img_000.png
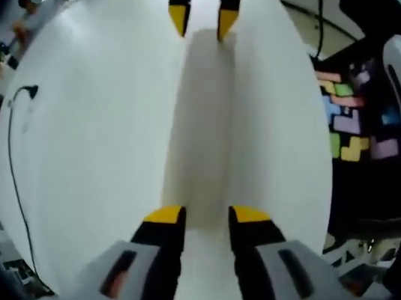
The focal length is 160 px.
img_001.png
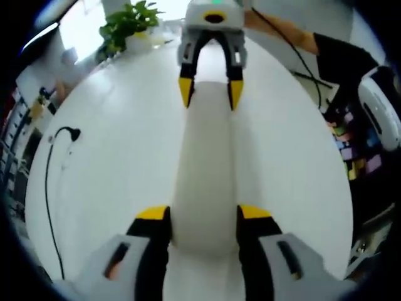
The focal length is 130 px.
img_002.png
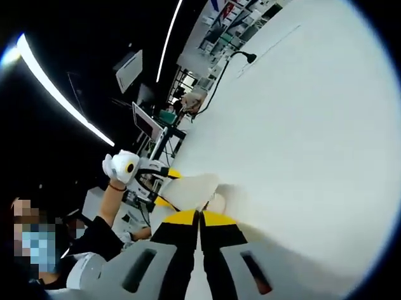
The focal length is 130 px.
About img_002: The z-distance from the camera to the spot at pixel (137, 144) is 535.8 centimeters.
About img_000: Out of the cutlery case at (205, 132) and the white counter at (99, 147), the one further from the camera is the white counter.
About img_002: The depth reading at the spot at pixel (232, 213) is 12.7 centimeters.
